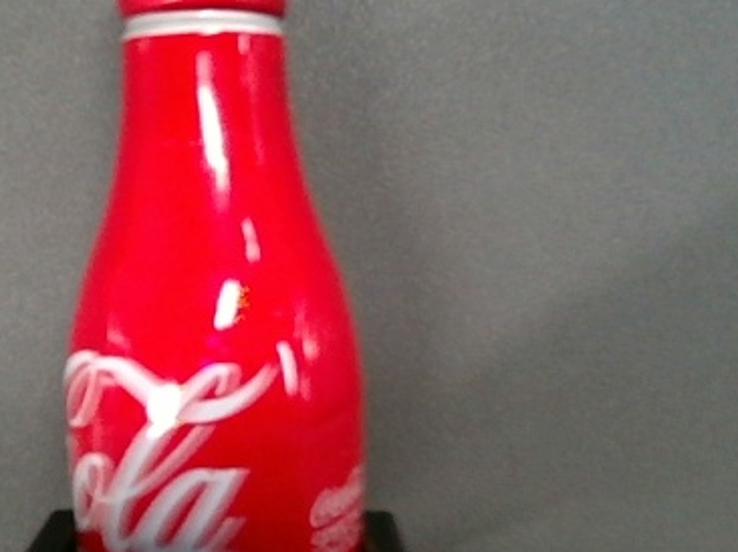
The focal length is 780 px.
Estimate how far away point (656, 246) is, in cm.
15.9
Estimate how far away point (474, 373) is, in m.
0.162
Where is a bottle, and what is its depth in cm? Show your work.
Position in the image: (214, 359)
Edge pixels: (73, 332), (349, 321)
Size in pixels = √((349 − 73)² + (332 − 321)²) = 276 px
Real size ≈ 4.4 cm
Depth = focal length × real size ÷ size in pixels = 780 × 4.4 ÷ 276 = 12.4 cm
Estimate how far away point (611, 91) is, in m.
0.155
